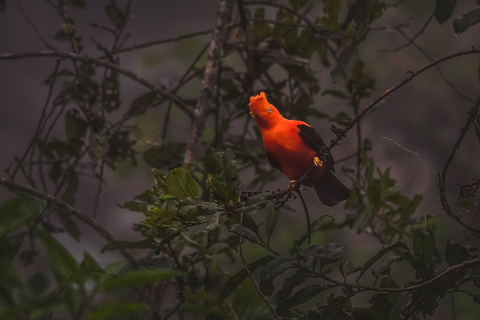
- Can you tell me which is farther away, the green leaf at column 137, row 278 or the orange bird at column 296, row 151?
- The orange bird.
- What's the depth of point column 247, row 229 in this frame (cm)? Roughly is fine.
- 111 centimeters.
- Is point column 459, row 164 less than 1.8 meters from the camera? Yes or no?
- Yes.
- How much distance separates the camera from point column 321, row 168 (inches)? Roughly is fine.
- 41 inches.
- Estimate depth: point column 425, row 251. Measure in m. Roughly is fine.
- 1.10 meters.
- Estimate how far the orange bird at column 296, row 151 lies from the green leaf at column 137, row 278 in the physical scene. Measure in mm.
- 465 millimeters.
